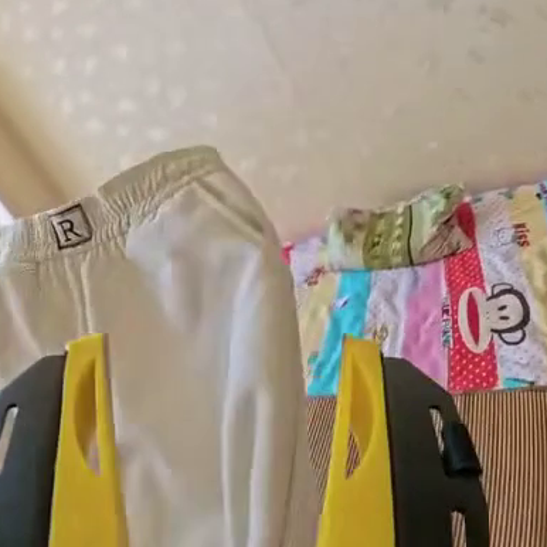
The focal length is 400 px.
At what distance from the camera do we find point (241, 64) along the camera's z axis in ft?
4.13

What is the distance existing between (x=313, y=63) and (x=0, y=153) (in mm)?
1555

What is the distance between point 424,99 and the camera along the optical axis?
1.14 metres

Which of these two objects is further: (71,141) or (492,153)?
(71,141)

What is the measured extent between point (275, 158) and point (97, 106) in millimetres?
792

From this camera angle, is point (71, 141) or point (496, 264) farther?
point (71, 141)

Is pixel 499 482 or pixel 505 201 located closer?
pixel 499 482

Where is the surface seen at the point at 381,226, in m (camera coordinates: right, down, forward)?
(0.336, -0.152, 1.229)

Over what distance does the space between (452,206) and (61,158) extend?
5.620 ft

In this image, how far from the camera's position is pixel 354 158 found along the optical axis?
4.400ft

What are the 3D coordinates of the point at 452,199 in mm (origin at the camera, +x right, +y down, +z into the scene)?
(515, -225, 1103)

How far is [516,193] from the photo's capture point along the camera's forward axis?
45.01 inches

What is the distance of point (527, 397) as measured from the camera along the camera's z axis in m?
0.66

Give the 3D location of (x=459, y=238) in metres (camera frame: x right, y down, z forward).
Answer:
(0.542, -0.115, 1.114)

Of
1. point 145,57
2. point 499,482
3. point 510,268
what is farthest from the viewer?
point 145,57

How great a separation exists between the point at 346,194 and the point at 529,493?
112.1cm

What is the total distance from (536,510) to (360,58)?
120.1 centimetres

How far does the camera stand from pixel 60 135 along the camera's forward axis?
1676mm

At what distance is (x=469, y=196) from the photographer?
1260 millimetres

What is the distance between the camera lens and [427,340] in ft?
2.97

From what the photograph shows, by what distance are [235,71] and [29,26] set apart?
0.96 meters

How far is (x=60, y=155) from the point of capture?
1.76 meters

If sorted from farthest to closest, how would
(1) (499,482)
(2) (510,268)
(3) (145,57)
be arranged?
(3) (145,57) > (2) (510,268) > (1) (499,482)
